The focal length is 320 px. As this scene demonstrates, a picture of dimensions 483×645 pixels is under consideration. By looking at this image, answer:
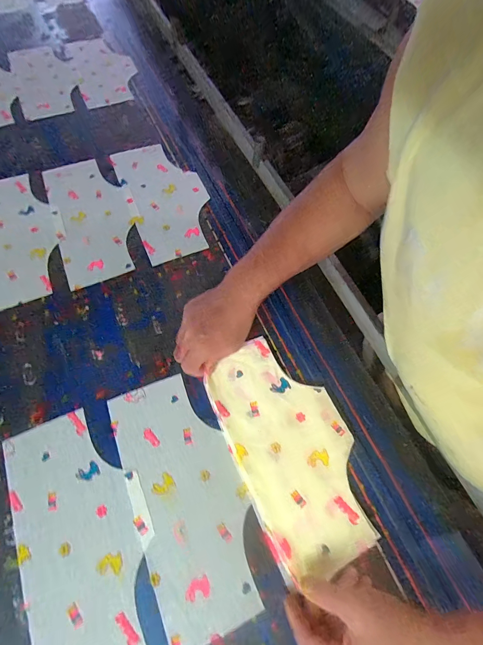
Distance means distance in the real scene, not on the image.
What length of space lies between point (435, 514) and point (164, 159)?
782mm

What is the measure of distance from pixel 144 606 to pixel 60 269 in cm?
50.8

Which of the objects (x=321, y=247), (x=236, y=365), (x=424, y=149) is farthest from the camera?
(x=236, y=365)

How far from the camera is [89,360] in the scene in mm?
500

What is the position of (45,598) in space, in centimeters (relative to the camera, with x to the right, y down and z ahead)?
(-22.7, 31.8, 37.3)

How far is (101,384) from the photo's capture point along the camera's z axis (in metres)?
0.484

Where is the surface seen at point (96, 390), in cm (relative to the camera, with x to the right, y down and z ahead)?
(-21.6, 10.1, 48.1)

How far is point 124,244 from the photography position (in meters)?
0.598

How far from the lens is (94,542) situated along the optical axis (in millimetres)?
399

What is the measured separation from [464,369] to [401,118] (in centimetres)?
22.0

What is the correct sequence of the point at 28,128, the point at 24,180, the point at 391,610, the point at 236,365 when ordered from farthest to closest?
the point at 28,128
the point at 24,180
the point at 236,365
the point at 391,610

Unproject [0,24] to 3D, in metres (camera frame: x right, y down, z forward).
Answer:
(-0.653, -0.808, 0.876)

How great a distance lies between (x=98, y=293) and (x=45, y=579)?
1.292 feet

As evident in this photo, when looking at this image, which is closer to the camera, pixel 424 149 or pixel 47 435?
pixel 424 149

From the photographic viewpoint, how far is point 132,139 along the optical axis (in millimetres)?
889

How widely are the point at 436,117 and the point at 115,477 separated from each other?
0.508 m

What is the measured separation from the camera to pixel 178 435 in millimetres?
456

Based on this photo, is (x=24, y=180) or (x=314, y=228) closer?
(x=314, y=228)

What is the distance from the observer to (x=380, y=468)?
1.618ft

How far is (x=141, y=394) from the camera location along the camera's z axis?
47.9 centimetres

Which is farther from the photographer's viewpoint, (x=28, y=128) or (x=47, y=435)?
(x=28, y=128)

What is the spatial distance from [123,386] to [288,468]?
0.869ft

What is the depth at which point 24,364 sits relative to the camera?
1.620ft
